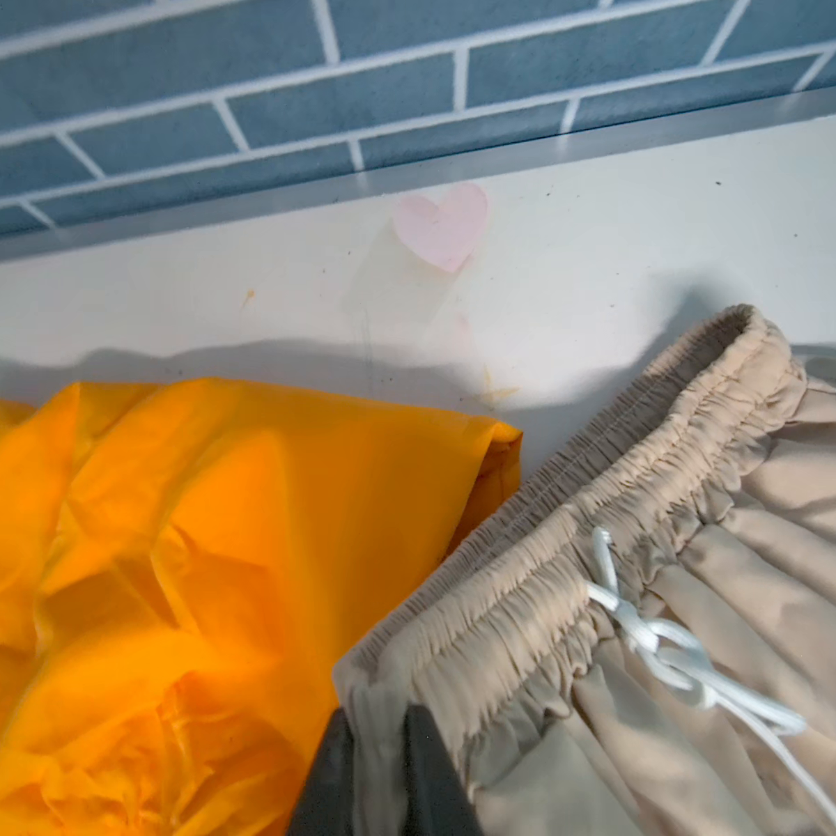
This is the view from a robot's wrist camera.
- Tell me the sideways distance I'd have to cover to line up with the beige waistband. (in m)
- Roughly 0.043 m right for the beige waistband.
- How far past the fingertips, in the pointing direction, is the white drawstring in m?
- Approximately 0.053 m.
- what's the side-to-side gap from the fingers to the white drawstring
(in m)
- Estimate: 0.108 m right.
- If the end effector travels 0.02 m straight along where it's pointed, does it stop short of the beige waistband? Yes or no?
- Yes
